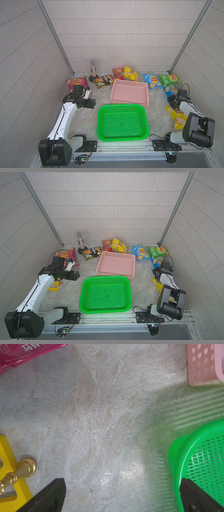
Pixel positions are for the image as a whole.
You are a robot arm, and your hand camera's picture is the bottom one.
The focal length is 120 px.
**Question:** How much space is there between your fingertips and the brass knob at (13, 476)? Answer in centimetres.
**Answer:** 18.6 cm

